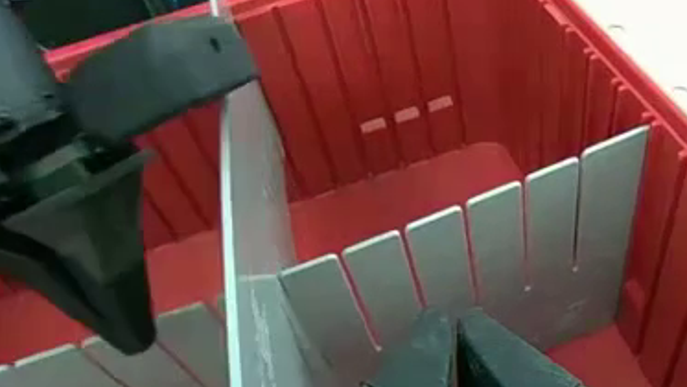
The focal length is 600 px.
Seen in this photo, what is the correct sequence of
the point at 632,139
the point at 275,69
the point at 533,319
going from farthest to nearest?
the point at 275,69 → the point at 533,319 → the point at 632,139

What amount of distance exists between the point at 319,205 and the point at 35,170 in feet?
1.109

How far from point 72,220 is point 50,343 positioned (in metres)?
0.362

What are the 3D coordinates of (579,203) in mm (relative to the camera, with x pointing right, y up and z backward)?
(123, -5, -304)

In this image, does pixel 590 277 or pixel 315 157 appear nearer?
pixel 590 277

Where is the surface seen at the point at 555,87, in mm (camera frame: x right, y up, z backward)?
(142, 71, -395)

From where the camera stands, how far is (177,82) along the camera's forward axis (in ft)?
0.645

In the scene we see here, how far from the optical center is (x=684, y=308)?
29.9 cm

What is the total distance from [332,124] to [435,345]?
0.444m

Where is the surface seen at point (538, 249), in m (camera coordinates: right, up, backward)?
(0.107, -0.031, -0.320)

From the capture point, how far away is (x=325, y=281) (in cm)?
29.0

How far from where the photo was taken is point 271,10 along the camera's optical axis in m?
0.455

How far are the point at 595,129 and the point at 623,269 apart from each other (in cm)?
8.8

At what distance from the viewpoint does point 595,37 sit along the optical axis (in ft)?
1.090

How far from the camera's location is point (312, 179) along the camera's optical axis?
21.74 inches

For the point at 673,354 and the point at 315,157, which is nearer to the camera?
the point at 673,354

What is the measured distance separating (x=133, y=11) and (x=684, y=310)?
85.9 centimetres

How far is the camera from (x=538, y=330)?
0.374 m

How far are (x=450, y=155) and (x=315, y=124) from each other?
0.433 feet

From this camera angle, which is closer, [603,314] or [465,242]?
[465,242]

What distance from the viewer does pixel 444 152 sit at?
0.563 metres

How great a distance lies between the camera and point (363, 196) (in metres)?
0.551

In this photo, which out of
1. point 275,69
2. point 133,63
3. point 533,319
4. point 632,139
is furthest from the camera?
point 275,69
